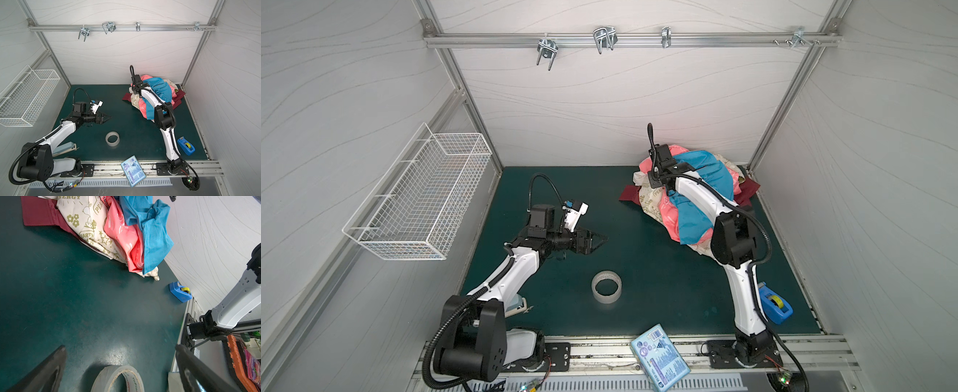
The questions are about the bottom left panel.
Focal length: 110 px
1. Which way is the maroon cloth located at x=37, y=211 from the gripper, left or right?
Should be left.
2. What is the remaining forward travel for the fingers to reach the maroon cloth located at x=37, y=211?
Looks like 25.4 cm.
